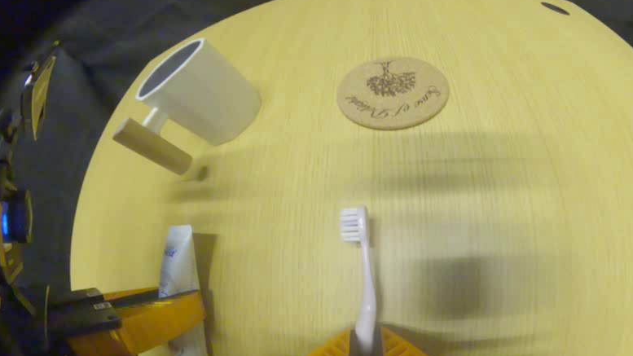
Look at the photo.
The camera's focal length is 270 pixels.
Question: What's nearer the camera in this picture, the point at x=261, y=88 or the point at x=358, y=134?
A: the point at x=261, y=88
B: the point at x=358, y=134
Answer: B

Question: Check if the point at x=550, y=347 is closer to camera than the point at x=191, y=263.
A: No
B: Yes
Answer: B

Question: Please tell me the depth of the point at x=363, y=181 as seen from the camera.
A: 8.1 centimetres
B: 16.0 centimetres
C: 2.0 centimetres
D: 4.1 centimetres
Answer: B

Question: Looking at this photo, what's the depth of the point at x=498, y=299?
A: 17.6 centimetres
B: 3.2 centimetres
C: 5.6 centimetres
D: 10.0 centimetres
Answer: D

Question: depth of the point at x=368, y=134
A: 29.6 centimetres
B: 17.5 centimetres
Answer: B

Question: If you stretched a string from the point at x=358, y=134 straight to the point at x=368, y=134, how long would it be, in cm?
Answer: 0.7 centimetres

